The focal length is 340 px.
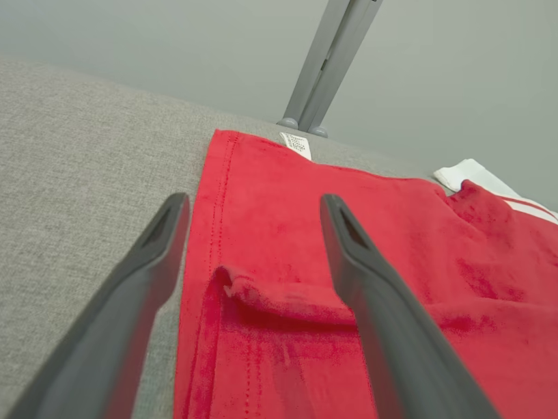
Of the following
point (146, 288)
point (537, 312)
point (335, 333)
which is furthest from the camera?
point (537, 312)

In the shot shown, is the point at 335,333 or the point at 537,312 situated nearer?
the point at 335,333

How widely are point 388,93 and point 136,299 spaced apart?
24.35 inches

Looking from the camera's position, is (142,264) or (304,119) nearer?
(142,264)

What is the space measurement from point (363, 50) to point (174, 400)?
56.4cm

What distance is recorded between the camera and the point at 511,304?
7.89 inches

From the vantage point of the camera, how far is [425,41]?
538 millimetres

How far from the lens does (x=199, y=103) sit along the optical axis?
0.56 metres

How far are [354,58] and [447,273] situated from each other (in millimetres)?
443

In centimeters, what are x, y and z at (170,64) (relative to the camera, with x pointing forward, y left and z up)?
(51.3, 17.6, 23.8)

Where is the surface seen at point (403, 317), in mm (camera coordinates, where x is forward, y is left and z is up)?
(70, -25, -22)

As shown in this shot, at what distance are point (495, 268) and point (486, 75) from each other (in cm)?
50.4

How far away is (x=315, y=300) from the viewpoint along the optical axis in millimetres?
158

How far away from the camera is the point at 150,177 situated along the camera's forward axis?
0.19m

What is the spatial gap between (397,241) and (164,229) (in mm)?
180

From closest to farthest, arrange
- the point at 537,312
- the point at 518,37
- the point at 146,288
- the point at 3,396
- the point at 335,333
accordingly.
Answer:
1. the point at 146,288
2. the point at 3,396
3. the point at 335,333
4. the point at 537,312
5. the point at 518,37

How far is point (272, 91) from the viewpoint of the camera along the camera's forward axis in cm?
56.8

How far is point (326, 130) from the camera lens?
0.64 meters

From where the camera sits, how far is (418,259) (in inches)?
8.68

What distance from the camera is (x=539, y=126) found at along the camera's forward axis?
66.8 centimetres

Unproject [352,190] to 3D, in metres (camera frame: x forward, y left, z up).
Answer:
(0.249, -0.054, 0.015)

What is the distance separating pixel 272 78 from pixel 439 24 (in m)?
0.27

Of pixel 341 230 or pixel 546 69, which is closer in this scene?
pixel 341 230
